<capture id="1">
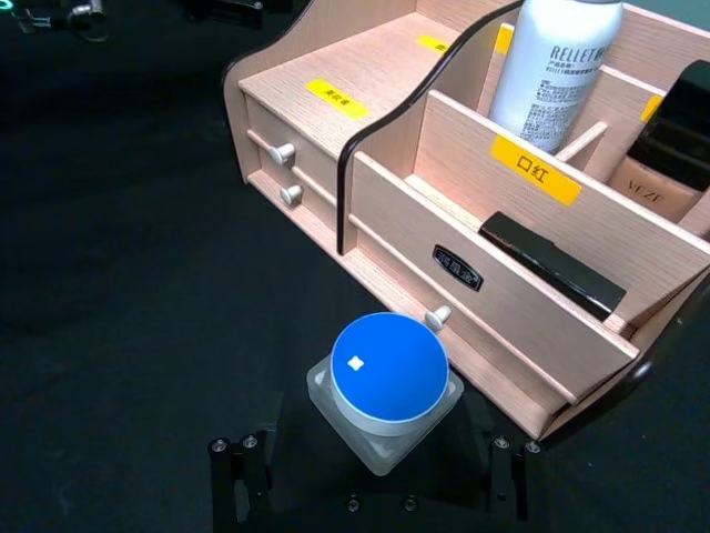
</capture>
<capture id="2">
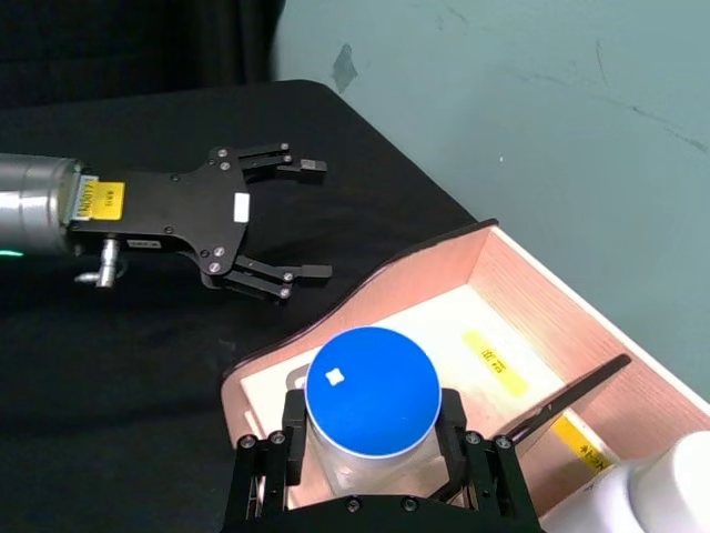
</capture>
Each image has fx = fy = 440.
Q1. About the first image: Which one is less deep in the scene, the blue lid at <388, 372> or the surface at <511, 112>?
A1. The nearer one is the blue lid at <388, 372>.

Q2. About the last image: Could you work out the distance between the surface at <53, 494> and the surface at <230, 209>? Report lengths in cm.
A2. Around 20.7cm, point to point.

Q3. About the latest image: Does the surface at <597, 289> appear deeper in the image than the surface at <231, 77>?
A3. No.

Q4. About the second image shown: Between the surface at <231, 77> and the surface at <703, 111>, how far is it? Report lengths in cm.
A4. Roughly 78.0cm.

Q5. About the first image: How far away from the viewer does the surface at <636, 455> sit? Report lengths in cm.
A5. Around 22.9cm.

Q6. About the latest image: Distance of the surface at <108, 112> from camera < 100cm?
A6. Yes.

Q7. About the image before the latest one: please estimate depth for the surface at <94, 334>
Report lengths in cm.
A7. It's 26.4cm away.

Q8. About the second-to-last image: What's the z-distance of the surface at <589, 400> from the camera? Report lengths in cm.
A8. 18.2cm from the camera.

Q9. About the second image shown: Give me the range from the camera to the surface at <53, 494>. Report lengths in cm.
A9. About 26.7cm from the camera.

